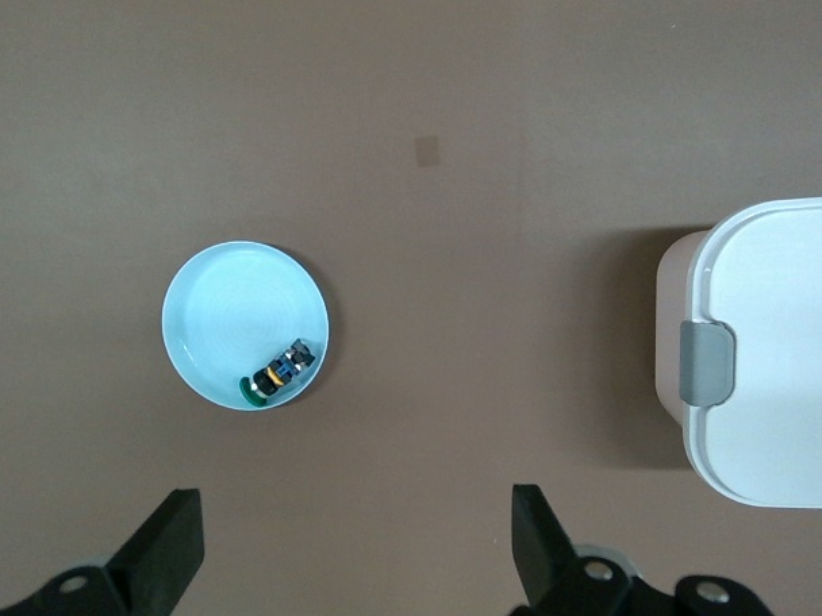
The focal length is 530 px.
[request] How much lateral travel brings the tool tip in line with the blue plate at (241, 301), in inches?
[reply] Around 6.2 in to the left.
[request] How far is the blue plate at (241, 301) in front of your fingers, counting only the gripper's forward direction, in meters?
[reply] Around 0.415 m to go.
